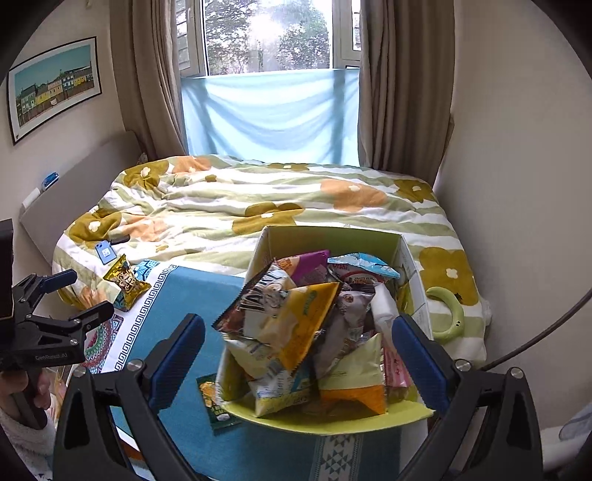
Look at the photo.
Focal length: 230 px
Input: Which of the point at (217, 96) and the blue phone at (105, 252) is the camera farther from?
Output: point at (217, 96)
Input: Which of the small dark green cracker packet at (211, 405) and the point at (279, 171) is the camera farther from?
Output: point at (279, 171)
Input: Which of the point at (457, 243) and the gold snack bag at (125, 283) is the camera farther from?
Output: point at (457, 243)
Input: Which of the green cardboard box at (266, 244) and the point at (463, 320) is the camera farther from?
Output: point at (463, 320)
Input: Which of the point at (396, 153) and the point at (277, 221) is the camera farther from?
Output: point at (396, 153)
Input: How much is the distance from the gold snack bag at (125, 283) to the green cardboard box at (266, 244) in m?
Output: 0.355
